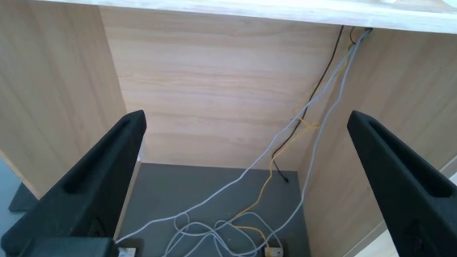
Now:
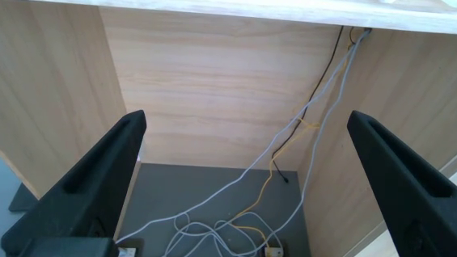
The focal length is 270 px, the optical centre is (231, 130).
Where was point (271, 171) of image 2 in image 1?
[271, 171]
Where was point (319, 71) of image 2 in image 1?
[320, 71]
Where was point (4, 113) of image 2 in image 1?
[4, 113]
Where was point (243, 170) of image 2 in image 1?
[243, 170]
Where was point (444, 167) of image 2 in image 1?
[444, 167]
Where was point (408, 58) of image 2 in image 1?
[409, 58]
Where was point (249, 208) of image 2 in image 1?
[249, 208]
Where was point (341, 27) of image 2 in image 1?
[342, 27]
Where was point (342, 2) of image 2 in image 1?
[343, 2]
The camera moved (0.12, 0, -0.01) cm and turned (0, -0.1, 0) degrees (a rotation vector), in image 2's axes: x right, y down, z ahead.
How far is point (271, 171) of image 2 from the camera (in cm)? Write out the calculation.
Match in image 1: (271, 171)
Lens distortion: small
Without the rotation = (271, 171) rotated by (0, 0.1, 0) degrees = (271, 171)
Parallax in x = 271 - 271 = 0 px, too small to triangulate
Estimated depth ≈ 124.4 cm
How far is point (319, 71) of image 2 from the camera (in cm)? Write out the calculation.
Match in image 1: (320, 71)
Lens distortion: small
Without the rotation = (320, 71) rotated by (0, 0.1, 0) degrees = (321, 71)
Parallax in x = 321 - 319 = 2 px, too small to triangulate
Estimated depth ≈ 87.7 cm
